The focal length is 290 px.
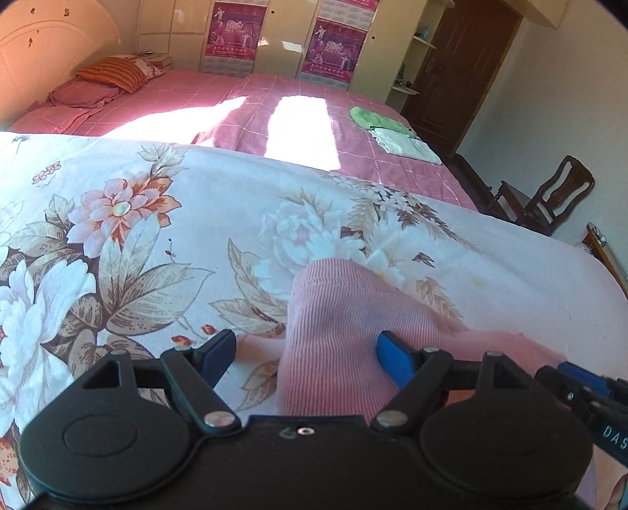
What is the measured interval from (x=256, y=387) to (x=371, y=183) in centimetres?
24.5

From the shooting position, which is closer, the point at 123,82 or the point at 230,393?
the point at 230,393

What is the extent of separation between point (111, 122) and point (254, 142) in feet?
2.079

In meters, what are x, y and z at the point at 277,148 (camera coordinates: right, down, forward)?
(-0.088, -0.349, 0.813)

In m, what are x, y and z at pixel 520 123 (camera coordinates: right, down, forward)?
(2.070, -1.394, 2.021)

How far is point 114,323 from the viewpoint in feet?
0.468

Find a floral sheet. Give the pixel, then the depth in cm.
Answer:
[157, 235], 19.0 cm

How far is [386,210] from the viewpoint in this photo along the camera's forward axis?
0.270 metres

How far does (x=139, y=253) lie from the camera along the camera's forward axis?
177 mm

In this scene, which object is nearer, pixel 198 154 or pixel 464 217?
pixel 198 154

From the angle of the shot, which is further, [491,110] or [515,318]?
[491,110]

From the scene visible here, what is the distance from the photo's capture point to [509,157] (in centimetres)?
221.8

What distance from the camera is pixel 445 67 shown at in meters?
2.157

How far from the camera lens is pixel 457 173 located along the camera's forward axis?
8.884ft

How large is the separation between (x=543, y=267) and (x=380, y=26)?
2224 mm

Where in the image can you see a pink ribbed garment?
(334, 314)

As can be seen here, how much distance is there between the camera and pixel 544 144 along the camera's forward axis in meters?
1.762

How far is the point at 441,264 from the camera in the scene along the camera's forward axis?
0.825 ft

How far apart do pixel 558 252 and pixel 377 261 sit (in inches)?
15.42
